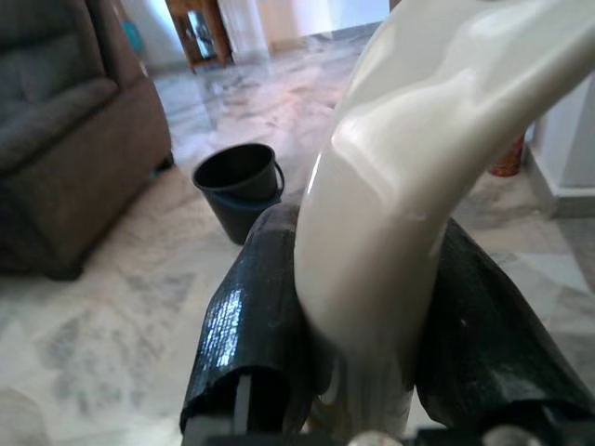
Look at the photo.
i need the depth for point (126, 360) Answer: Approximately 103.9 cm.
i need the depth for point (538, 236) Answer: Approximately 103.4 cm.
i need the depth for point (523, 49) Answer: Approximately 6.3 cm.
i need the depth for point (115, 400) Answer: Approximately 95.6 cm.
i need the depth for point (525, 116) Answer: Approximately 6.5 cm.
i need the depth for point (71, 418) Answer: Approximately 94.5 cm.
